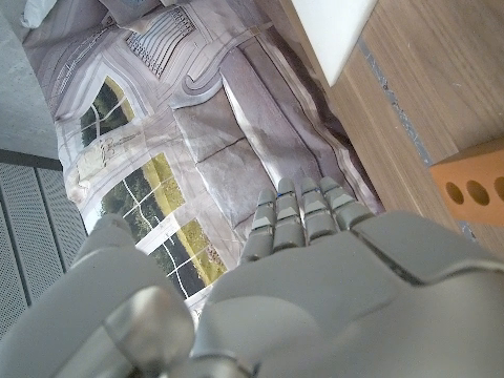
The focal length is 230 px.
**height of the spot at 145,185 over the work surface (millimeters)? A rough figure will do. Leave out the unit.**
516

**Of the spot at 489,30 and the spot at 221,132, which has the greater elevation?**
spot at 221,132

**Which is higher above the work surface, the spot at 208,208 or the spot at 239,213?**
spot at 208,208

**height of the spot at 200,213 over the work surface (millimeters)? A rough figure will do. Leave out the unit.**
407

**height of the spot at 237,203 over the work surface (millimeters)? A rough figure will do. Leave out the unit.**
317

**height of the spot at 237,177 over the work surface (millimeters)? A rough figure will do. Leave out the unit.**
287

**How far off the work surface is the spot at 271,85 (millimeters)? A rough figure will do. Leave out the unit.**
115

